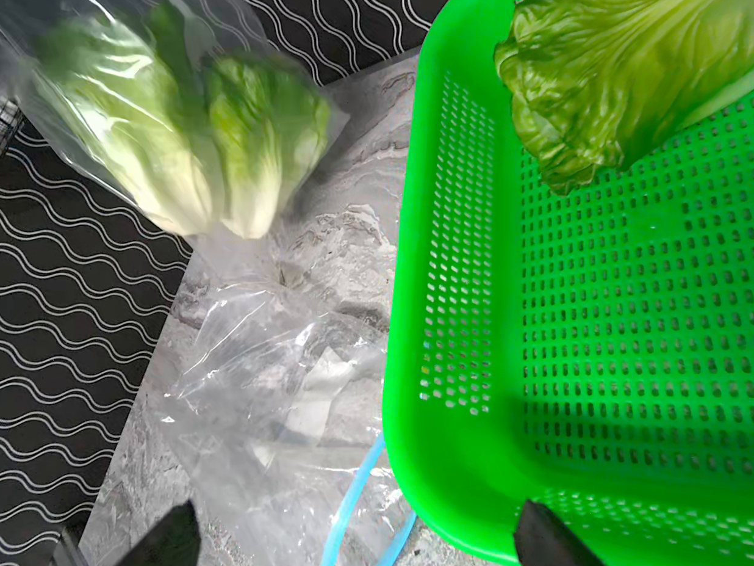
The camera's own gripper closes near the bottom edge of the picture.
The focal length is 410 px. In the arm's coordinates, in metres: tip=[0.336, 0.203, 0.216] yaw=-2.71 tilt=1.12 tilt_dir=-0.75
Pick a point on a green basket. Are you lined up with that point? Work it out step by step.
Green basket: at (677, 348)
Spot straight below the gripper: (575, 546)
Offset right in the picture ≈ 0.076 m
Offset up in the picture ≈ 0.089 m
Picture right, in the arm's axes = (cos(yaw), sin(yaw)) = (cos(-2.71), sin(-2.71)) = (-0.908, -0.418)
Picture up, in the arm's axes = (-sin(yaw), cos(yaw)) = (0.418, -0.908)
Move = offset right * picture right + offset up * picture up = 0.076 * (-0.908, -0.418) + 0.089 * (0.418, -0.908) = (-0.032, -0.113) m
Target = tip + move = (0.336, 0.203) + (-0.032, -0.113) = (0.304, 0.090) m
Distance to move = sqrt((-0.032)^2 + (-0.113)^2) = 0.117 m
Lined up (within 0.02 m)? 0.117 >= 0.02, so no
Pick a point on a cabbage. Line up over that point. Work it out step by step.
Cabbage: at (632, 49)
Spot straight below the gripper: (575, 546)
Offset right in the picture ≈ 0.098 m
Offset up in the picture ≈ 0.204 m
Picture right, in the arm's axes = (cos(yaw), sin(yaw)) = (cos(-2.71), sin(-2.71)) = (-0.908, -0.418)
Picture up, in the arm's axes = (-sin(yaw), cos(yaw)) = (0.418, -0.908)
Move = offset right * picture right + offset up * picture up = 0.098 * (-0.908, -0.418) + 0.204 * (0.418, -0.908) = (-0.004, -0.226) m
Target = tip + move = (0.336, 0.203) + (-0.004, -0.226) = (0.332, -0.023) m
Distance to move = sqrt((-0.004)^2 + (-0.226)^2) = 0.226 m
Already lined up (within 0.02 m)? 0.226 >= 0.02, so no
